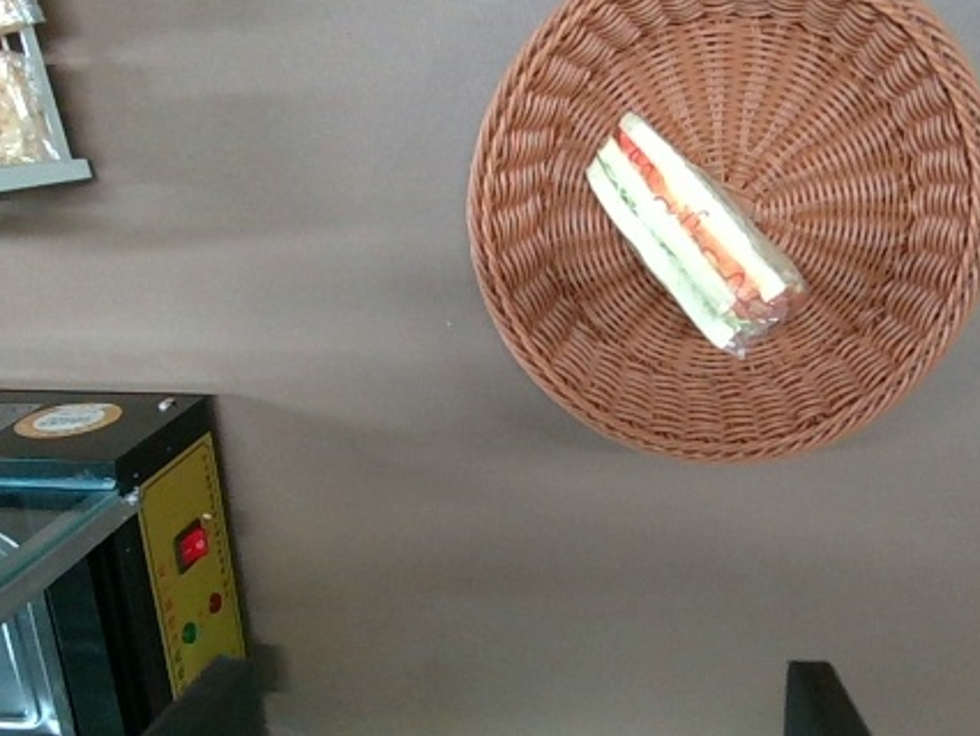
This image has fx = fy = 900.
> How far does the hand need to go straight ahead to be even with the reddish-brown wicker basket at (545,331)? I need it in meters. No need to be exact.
0.39 meters
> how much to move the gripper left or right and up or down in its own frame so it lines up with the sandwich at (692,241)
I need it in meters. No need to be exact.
Right 0.06 meters, up 0.08 meters
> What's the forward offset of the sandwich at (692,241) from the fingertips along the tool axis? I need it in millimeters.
316 millimeters
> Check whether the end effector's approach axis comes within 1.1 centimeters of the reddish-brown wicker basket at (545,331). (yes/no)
No
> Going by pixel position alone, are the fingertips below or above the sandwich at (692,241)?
Below
